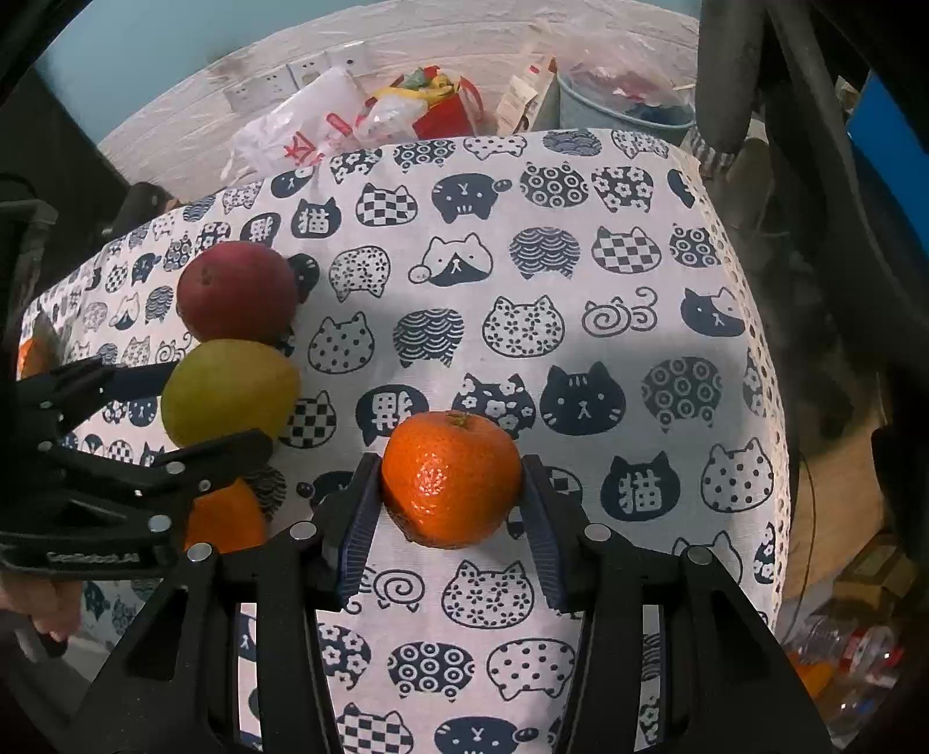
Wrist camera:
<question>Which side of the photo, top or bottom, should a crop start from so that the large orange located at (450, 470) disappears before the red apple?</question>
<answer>Bottom</answer>
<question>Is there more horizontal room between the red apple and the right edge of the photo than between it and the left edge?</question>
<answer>Yes</answer>
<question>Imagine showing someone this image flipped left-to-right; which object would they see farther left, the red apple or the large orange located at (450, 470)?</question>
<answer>The large orange</answer>
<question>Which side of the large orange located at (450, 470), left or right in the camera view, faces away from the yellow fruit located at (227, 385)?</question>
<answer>Right</answer>
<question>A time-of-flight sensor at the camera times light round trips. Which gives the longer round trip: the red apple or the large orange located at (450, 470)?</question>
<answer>The red apple</answer>
